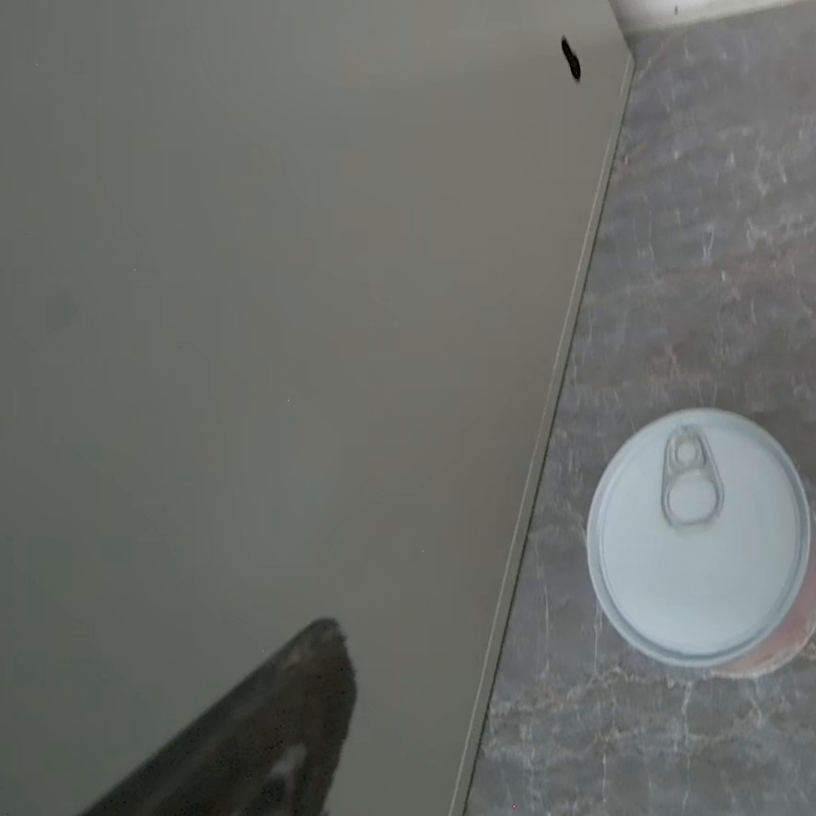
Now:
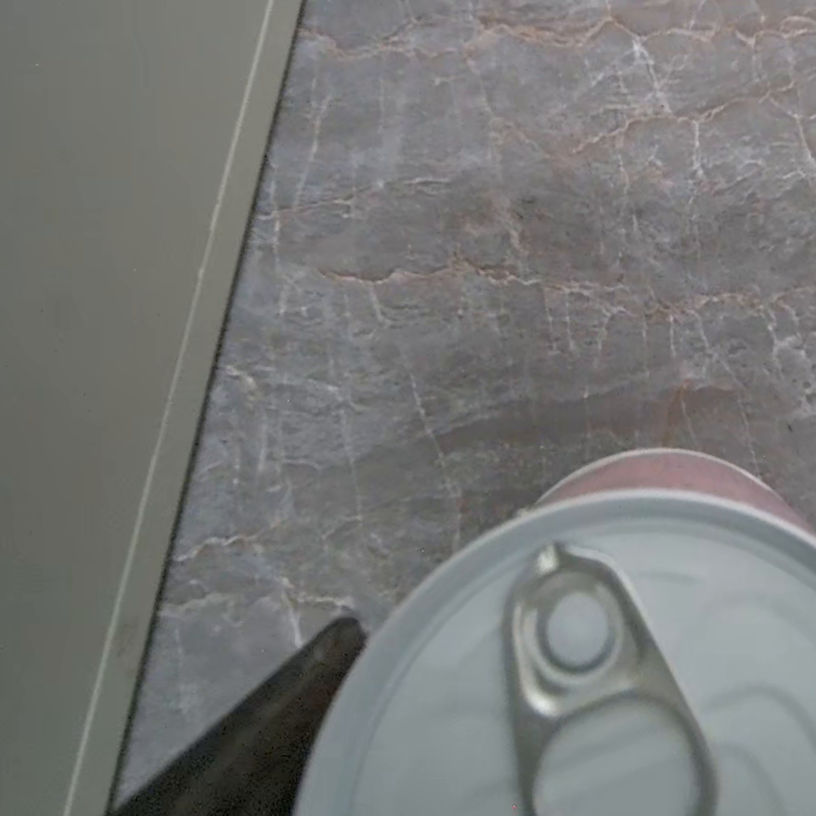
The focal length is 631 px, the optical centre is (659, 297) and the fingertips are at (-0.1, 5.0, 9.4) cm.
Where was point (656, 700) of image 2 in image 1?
[707, 465]
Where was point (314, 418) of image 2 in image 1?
[591, 446]
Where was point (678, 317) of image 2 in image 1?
[748, 383]
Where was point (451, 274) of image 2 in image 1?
[647, 379]
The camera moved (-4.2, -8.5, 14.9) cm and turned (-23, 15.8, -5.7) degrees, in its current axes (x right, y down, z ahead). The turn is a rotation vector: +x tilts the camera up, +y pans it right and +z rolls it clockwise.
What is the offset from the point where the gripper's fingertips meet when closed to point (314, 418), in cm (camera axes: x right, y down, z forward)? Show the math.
Same point in image 1: (591, 446)
Lens distortion: small
Corrected for the turn = (591, 446) rotated by (23, -15.8, 5.7) degrees = (402, 172)
Disparity in y = 172 - 418 = -246 px
Pixels from centre = 172 - 297 = -125 px
Depth = (focal length · move down - pixels from centre · move ahead) / disparity = (631 · (-8.5) - (-125) · 14.9) / (-246) = (-5363.5 - (-1862.5)) / (-246) = -3501 / (-246) = 14.2 cm
Right of the camera = (x - centre x) · depth / focal length = (314 - 659) · 14.2 / 631 = -7.8 cm
Down from the camera = (y - centre y) · depth / focal length = (418 - 297) · 14.2 / 631 = 2.7 cm
Offset = (right, down, depth) - fingertips = (-7.8, 2.7, 14.2) - (-0.1, 5.0, 9.4) = (-7.7, -2.3, 4.8) cm
Between the fingers? no
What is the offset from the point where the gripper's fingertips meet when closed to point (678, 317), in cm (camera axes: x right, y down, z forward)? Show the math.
Same point in image 1: (748, 383)
Lens distortion: small
Corrected for the turn = (748, 383) rotated by (23, -15.8, 5.7) degrees = (575, 124)
Disparity in y = 124 - 317 = -193 px
Pixels from centre = 124 - 297 = -173 px
Depth = (focal length · move down - pixels from centre · move ahead) / disparity = (631 · (-8.5) - (-173) · 14.9) / (-193) = (-5363.5 - (-2577.7)) / (-193) = -2785.8 / (-193) = 14.4 cm
Right of the camera = (x - centre x) · depth / focal length = (678 - 659) · 14.4 / 631 = 0.4 cm
Down from the camera = (y - centre y) · depth / focal length = (317 - 297) · 14.4 / 631 = 0.5 cm
Offset = (right, down, depth) - fingertips = (0.4, 0.5, 14.4) - (-0.1, 5.0, 9.4) = (0.5, -4.5, 5.0) cm
Between the fingers? no
